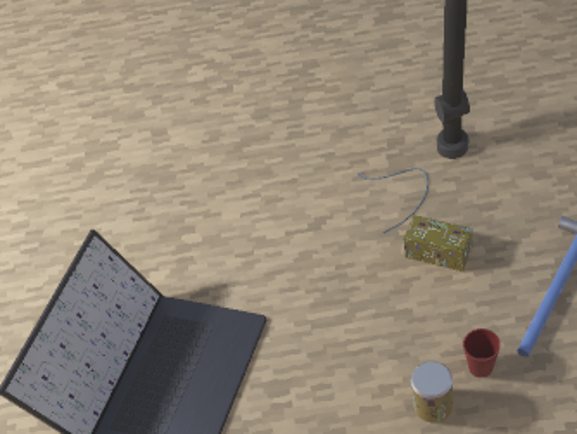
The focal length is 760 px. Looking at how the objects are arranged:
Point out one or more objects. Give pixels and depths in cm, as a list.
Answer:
- hammer (562, 277): 147.2 cm
- laptop (132, 365): 155.2 cm
- cup (481, 348): 140.2 cm
- box (437, 242): 153.0 cm

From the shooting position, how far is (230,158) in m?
1.89

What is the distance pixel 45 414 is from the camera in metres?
1.39

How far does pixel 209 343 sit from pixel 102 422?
252mm

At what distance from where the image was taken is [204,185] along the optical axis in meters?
1.85

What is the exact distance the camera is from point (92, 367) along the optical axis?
1.48 metres

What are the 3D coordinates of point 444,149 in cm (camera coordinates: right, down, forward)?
(35.5, -15.2, 174.1)

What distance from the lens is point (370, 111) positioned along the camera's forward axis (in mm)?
1906

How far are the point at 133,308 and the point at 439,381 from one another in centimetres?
64.8

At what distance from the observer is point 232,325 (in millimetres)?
1567

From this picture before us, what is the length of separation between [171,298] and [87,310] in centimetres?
20.4

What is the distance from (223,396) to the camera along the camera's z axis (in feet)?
4.81

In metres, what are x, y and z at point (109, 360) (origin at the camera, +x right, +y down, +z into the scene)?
(-0.346, 0.281, 1.516)

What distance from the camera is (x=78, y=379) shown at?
145.3 cm
